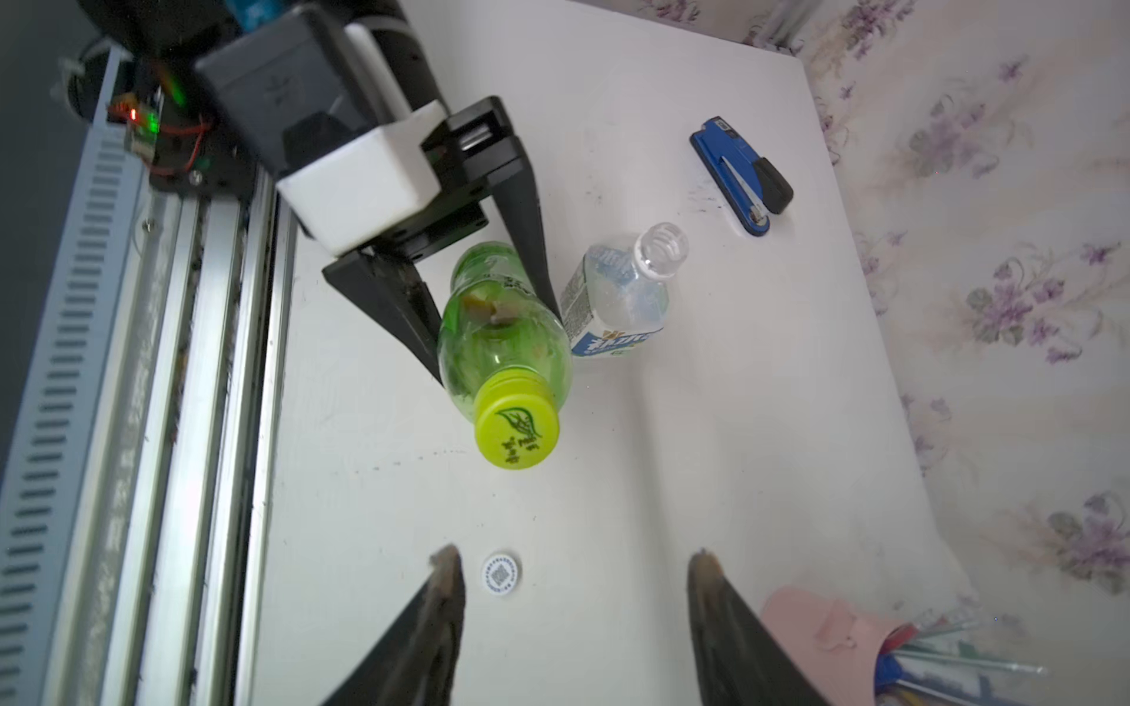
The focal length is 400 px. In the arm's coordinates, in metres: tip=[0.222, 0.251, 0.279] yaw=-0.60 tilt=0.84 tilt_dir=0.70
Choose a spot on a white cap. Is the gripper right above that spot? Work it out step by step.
White cap: at (500, 569)
Where the gripper would land: (481, 519)
Offset right in the picture ≈ 0.019 m
Offset up in the picture ≈ -0.037 m
Picture right, in the arm's axes = (cos(yaw), sin(yaw)) = (cos(-0.60), sin(-0.60)) = (0.825, -0.565)
Picture up, in the arm's axes = (-sin(yaw), cos(yaw)) = (0.565, 0.825)
Move = offset right × picture right + offset up × picture up = 0.019 × (0.825, -0.565) + (-0.037) × (0.565, 0.825) = (-0.005, -0.041) m
New position = tip + move = (0.222, 0.251) + (-0.005, -0.041) = (0.217, 0.210) m
Distance to move = √((-0.005)² + (-0.041)²) = 0.041 m
Lined up (within 0.02 m)? 0.041 ≥ 0.02, so no
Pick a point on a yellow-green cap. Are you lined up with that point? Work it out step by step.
Yellow-green cap: at (515, 410)
Where the gripper would land: (481, 519)
Offset right in the picture ≈ -0.011 m, after correcting for the viewing angle (in raw pixels, the point is right of the landing spot)
Offset up in the picture ≈ 0.044 m
Picture right, in the arm's axes = (cos(yaw), sin(yaw)) = (cos(-0.60), sin(-0.60)) = (0.825, -0.565)
Picture up, in the arm's axes = (-sin(yaw), cos(yaw)) = (0.565, 0.825)
Move = offset right × picture right + offset up × picture up = -0.011 × (0.825, -0.565) + 0.044 × (0.565, 0.825) = (0.016, 0.043) m
New position = tip + move = (0.222, 0.251) + (0.016, 0.043) = (0.238, 0.294) m
Distance to move = √(0.016² + 0.043²) = 0.046 m
Lined up (within 0.02 m)? 0.046 ≥ 0.02, so no
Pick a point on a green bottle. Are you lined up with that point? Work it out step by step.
Green bottle: at (504, 342)
Where the gripper would land: (481, 519)
Offset right in the picture ≈ -0.014 m, after correcting for the viewing angle (in raw pixels, the point is right of the landing spot)
Offset up in the picture ≈ 0.073 m
Picture right, in the arm's axes = (cos(yaw), sin(yaw)) = (cos(-0.60), sin(-0.60)) = (0.825, -0.565)
Picture up, in the arm's axes = (-sin(yaw), cos(yaw)) = (0.565, 0.825)
Move = offset right × picture right + offset up × picture up = -0.014 × (0.825, -0.565) + 0.073 × (0.565, 0.825) = (0.030, 0.068) m
New position = tip + move = (0.222, 0.251) + (0.030, 0.068) = (0.252, 0.319) m
Distance to move = √(0.030² + 0.068²) = 0.074 m
Lined up (within 0.02 m)? 0.074 ≥ 0.02, so no
